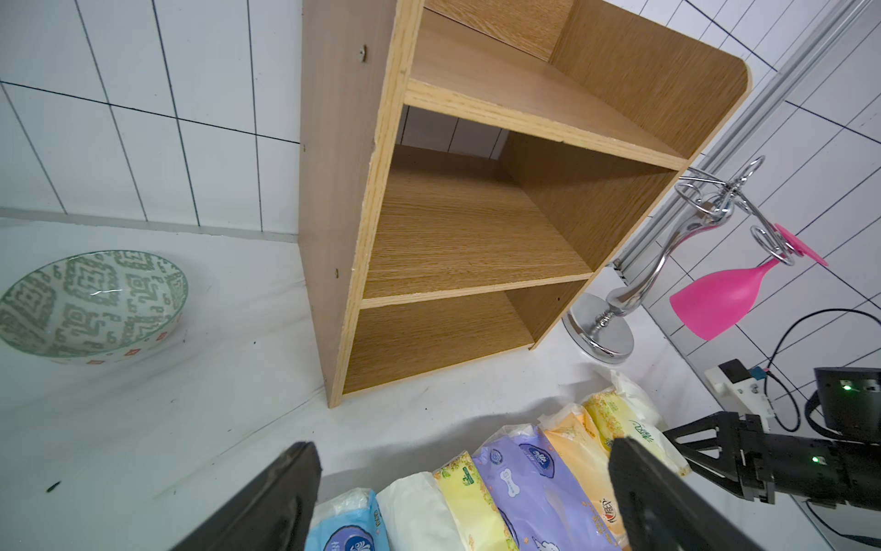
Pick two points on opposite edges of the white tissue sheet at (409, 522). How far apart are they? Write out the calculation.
True size ≈ 5.3 cm
Edges: (386, 530), (448, 509)
Size in pixels = √((448 − 386)² + (530 − 509)²) = 65 px
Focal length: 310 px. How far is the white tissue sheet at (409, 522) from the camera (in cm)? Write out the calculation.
Depth = focal length × true size ÷ size in pixels = 310 × 5.3 ÷ 65 = 25.3 cm
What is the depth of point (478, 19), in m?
0.361
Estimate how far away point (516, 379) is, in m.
0.453
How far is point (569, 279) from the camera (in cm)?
37.6
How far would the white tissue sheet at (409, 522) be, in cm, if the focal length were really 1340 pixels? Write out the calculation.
Depth = focal length × true size ÷ size in pixels = 1340 × 5.3 ÷ 65 = 109.3 cm
